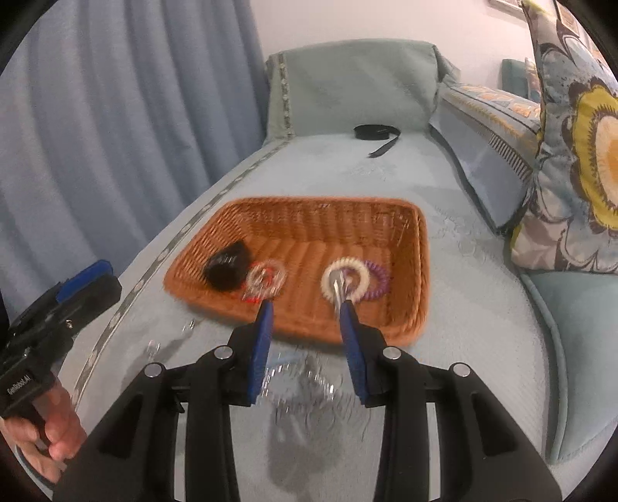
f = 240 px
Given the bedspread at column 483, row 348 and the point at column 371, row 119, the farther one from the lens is the point at column 371, row 119.
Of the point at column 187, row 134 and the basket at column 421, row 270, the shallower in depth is the basket at column 421, row 270.
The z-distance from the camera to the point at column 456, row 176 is 0.49 meters.
